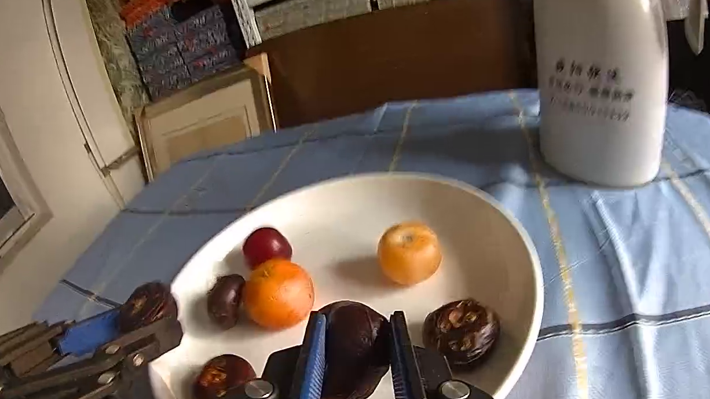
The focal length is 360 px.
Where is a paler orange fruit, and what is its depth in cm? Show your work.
Pixel: (409, 252)
Endpoints: (379, 264), (439, 241)
Span in the image = √((439 - 379)² + (264 - 241)²) = 64 px
True span ≈ 4.1 cm
Depth = focal length · true span / span in the image = 360 · 4.1 / 64 = 23.1 cm
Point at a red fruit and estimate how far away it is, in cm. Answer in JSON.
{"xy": [267, 244], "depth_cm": 26.0}
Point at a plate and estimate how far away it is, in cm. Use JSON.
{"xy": [518, 244], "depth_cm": 20.4}
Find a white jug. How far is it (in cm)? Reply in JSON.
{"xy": [605, 70], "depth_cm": 21.5}
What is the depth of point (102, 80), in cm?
107.8
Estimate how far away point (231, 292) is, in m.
0.225
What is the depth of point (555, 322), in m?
0.188
